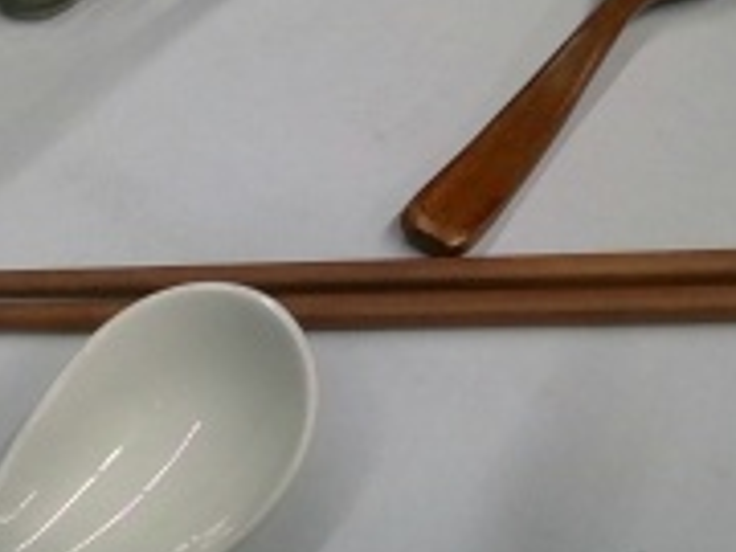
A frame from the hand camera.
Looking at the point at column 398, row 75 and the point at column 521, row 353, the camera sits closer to the point at column 521, row 353.
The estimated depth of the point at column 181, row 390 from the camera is 6 inches.
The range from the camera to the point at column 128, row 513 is 5 inches.
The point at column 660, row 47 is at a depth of 10 inches.
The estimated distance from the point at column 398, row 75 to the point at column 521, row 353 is 3 inches.
